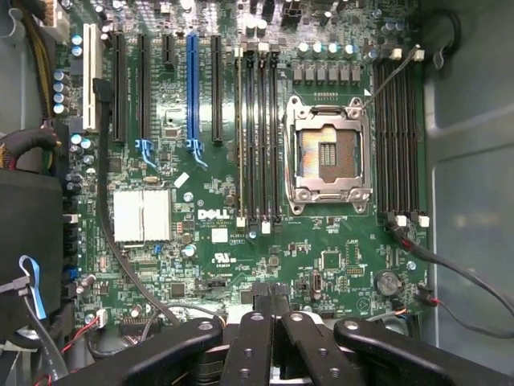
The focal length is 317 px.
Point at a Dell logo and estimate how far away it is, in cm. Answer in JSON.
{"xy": [214, 213], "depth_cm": 27.0}
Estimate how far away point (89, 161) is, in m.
0.261
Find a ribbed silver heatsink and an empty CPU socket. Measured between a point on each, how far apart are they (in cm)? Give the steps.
Ribbed silver heatsink: at (143, 216), depth: about 25.7 cm
Empty CPU socket: at (329, 154), depth: about 27.7 cm
Gap across the image: about 16.5 cm
Depth gap = 27.7 - 25.7 = 2.0 cm
Distance = sqrt(gap across the image^2 + depth gap^2) = sqrt(16.5^2 + 2.0^2) = 16.6 cm
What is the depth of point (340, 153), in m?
0.277
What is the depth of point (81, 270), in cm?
26.1
